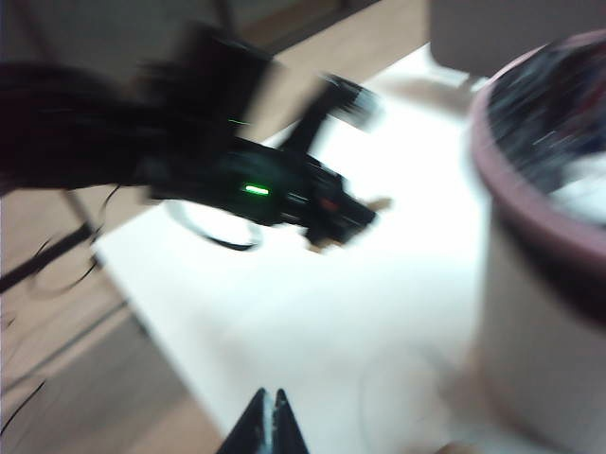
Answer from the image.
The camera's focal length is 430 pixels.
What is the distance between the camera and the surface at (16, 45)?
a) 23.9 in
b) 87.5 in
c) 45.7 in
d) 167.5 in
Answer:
b
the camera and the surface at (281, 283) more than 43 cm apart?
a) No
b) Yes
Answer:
b
